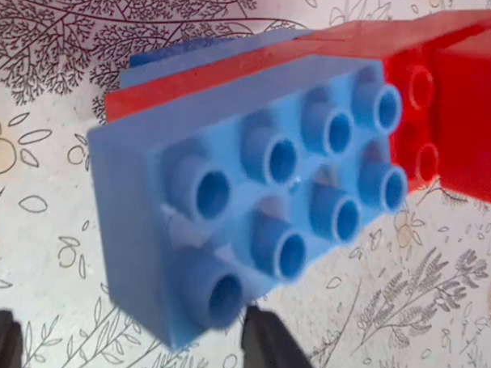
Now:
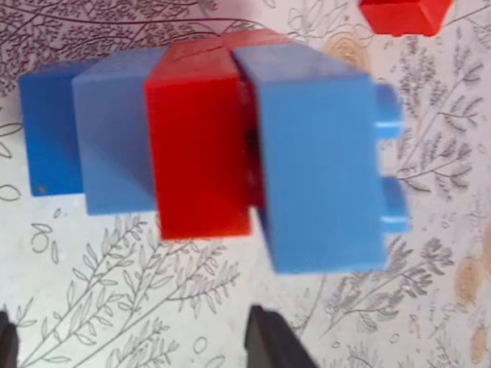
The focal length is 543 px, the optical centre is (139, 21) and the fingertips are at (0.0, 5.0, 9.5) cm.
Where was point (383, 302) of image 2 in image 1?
[416, 317]
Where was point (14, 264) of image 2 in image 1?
[40, 280]
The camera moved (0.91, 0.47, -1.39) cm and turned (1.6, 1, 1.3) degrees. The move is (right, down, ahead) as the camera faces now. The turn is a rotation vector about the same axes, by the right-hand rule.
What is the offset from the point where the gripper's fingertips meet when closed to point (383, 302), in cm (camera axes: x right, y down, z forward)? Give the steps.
In image 1: (416, 317)
Lens distortion: small
Corrected for the turn = (416, 317) rotated by (-1.6, -1, -1.3) degrees = (415, 328)
Shift in x = 415 − 383 = 32 px
Pixels from centre = 415 − 139 = 276 px
Depth = (focal length × move right − pixels from centre × move ahead) / shift = (543 × 0.91 − 276 × (-1.39)) / 32 = (494.13 − (-383.64)) / 32 = 877.77 / 32 = 27.4 cm
Right of the camera ≈ 12.4 cm
Down from the camera ≈ 13.3 cm
From the fingertips = (right, down, depth) − fingertips = (12.4, 13.3, 27.4) − (0.0, 5.0, 9.5) = (12.4, 8.3, 17.9) cm
Between the fingers? no
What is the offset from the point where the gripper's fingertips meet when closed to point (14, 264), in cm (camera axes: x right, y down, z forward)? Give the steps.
In image 1: (40, 280)
Lens distortion: small
Corrected for the turn = (40, 280) rotated by (-1.6, -1, -1.3) degrees = (35, 302)
Shift in y = 302 − 264 = 38 px
Pixels from centre = 302 − 21 = 281 px
Depth = (focal length × move down − pixels from centre × move ahead) / shift = (543 × 0.47 − 281 × (-1.39)) / 38 = (255.21 − (-390.59)) / 38 = 645.8 / 38 = 17.0 cm
Right of the camera ≈ -3.9 cm
Down from the camera ≈ 7.1 cm
From the fingertips = (right, down, depth) − fingertips = (-3.9, 7.1, 17.0) − (0.0, 5.0, 9.5) = (-3.9, 2.1, 7.5) cm
Between the fingers? no
